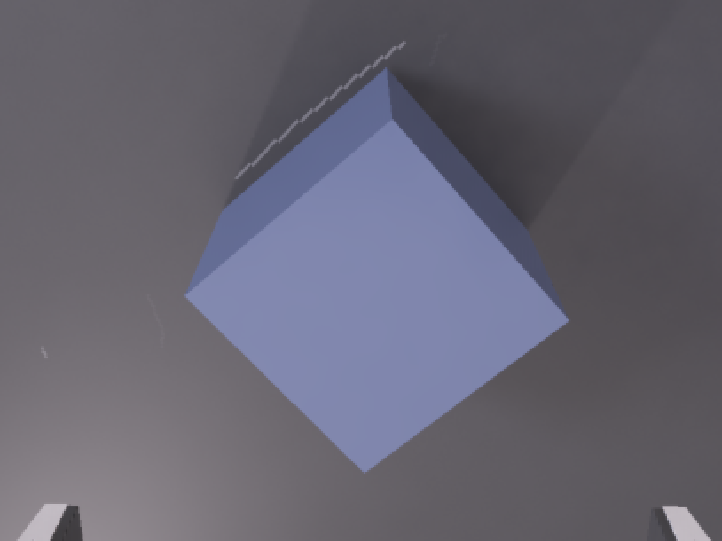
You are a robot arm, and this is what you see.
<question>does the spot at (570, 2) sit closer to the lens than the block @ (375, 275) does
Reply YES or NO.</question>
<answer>NO</answer>
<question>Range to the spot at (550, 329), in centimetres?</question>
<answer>16.7 centimetres</answer>
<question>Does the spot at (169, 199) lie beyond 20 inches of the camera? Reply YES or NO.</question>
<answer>NO</answer>
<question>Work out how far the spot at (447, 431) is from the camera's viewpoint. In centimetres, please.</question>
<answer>22.7 centimetres</answer>
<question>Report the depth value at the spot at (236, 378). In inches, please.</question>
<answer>8.8 inches</answer>
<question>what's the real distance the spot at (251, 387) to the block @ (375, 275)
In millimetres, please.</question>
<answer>71 millimetres</answer>
